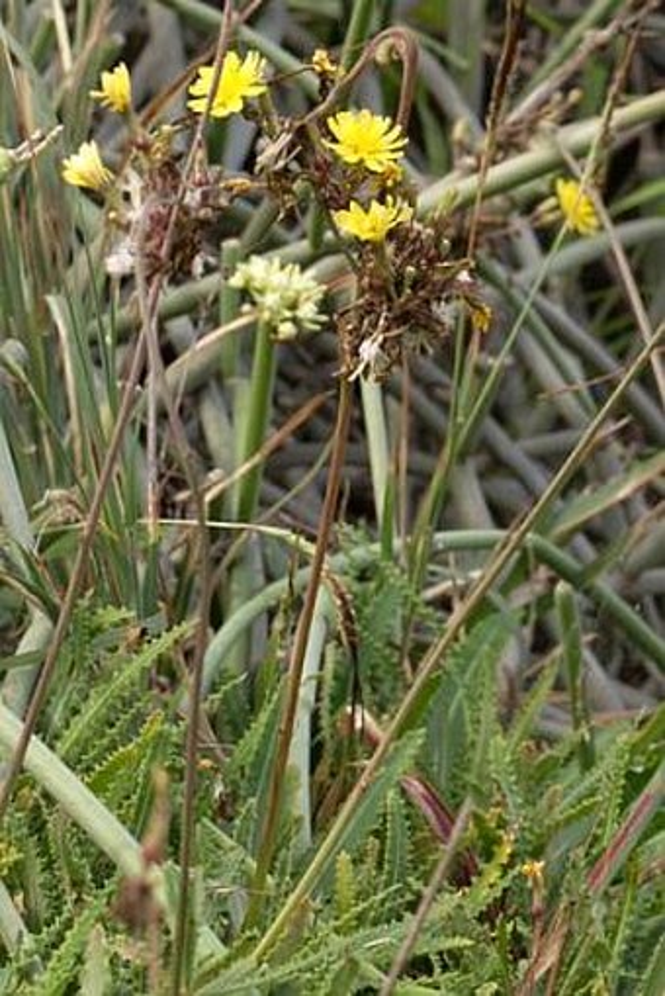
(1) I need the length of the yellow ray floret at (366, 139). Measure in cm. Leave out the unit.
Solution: 2.1
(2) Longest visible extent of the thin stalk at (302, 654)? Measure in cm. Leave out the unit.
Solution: 14.9
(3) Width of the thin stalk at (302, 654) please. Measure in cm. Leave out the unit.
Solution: 0.3
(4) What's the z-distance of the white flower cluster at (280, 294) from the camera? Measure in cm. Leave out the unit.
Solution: 96.5
